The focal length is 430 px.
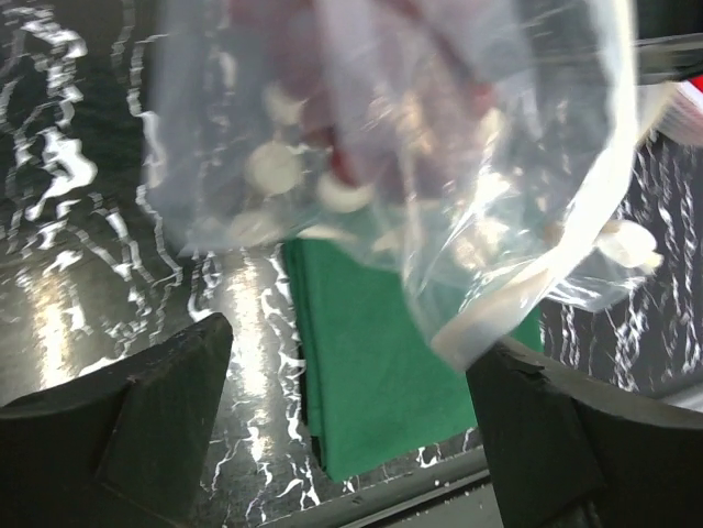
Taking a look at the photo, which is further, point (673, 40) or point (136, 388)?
point (673, 40)

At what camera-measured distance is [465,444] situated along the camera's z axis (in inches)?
17.48

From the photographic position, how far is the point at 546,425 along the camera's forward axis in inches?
3.69

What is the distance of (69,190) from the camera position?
0.918 feet

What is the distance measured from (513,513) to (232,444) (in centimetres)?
27.5

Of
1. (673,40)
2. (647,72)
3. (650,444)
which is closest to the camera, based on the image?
(650,444)

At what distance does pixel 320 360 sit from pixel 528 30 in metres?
0.27

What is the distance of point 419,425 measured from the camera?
1.274 ft

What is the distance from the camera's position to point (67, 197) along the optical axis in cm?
27.9

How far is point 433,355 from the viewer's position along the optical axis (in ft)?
1.29

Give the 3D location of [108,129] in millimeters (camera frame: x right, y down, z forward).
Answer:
(-166, -94, 287)

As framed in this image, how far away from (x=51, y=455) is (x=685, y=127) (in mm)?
660

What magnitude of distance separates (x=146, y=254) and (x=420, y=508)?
13.73 inches

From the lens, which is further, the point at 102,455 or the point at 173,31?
the point at 173,31

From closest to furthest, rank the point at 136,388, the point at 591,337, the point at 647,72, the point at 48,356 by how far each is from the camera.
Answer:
the point at 136,388 < the point at 647,72 < the point at 48,356 < the point at 591,337

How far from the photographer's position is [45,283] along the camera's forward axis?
10.88 inches

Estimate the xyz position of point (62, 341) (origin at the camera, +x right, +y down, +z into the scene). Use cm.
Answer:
(-19.4, 4.9, 28.2)

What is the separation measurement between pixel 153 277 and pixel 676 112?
56.4 centimetres

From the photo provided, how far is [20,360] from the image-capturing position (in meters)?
0.27

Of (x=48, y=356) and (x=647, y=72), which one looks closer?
(x=647, y=72)

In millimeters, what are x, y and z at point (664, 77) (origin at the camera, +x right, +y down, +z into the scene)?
(117, -72, 159)

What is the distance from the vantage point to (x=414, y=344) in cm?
38.3

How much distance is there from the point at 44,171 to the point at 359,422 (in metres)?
0.29
